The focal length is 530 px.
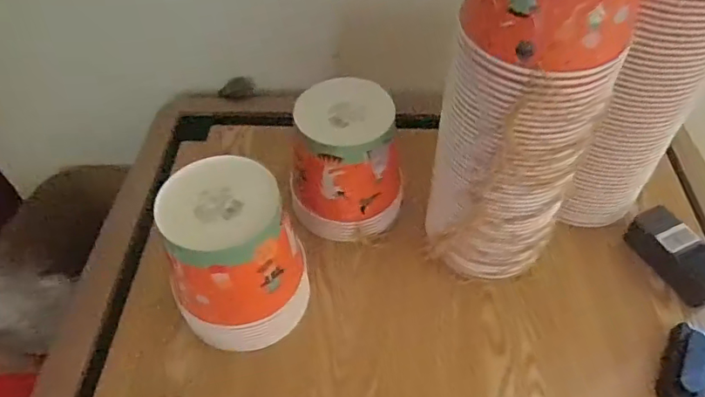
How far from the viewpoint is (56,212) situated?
1.123 metres

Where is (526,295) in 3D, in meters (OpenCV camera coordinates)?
(0.228, 0.127, 0.698)

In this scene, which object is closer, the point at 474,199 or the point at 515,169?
the point at 515,169

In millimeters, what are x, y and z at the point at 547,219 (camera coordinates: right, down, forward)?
(236, 25, 645)

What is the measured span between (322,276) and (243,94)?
43.9cm

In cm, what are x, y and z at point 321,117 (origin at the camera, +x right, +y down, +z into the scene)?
(-4.0, -10.3, 67.8)

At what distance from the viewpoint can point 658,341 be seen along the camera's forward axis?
0.655m

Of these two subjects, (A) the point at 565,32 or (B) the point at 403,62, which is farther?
(B) the point at 403,62

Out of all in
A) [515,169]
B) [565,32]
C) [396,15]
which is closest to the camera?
[565,32]

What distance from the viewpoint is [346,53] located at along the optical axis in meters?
0.997

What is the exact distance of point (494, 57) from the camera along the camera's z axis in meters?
0.483

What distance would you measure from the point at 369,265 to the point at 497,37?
35.8 centimetres

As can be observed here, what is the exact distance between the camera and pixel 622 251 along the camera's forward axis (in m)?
0.732

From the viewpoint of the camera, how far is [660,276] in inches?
27.87

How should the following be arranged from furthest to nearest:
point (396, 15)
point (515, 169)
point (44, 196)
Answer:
point (44, 196), point (396, 15), point (515, 169)

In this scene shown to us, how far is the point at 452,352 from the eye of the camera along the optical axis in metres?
0.651

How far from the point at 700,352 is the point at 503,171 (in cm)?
34.7

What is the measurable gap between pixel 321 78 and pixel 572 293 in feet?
1.922

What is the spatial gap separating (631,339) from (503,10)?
448mm

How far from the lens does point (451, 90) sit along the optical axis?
0.581 m

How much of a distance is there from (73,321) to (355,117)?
0.447 metres

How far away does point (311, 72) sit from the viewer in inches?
39.63

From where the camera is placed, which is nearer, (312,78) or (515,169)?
(515,169)
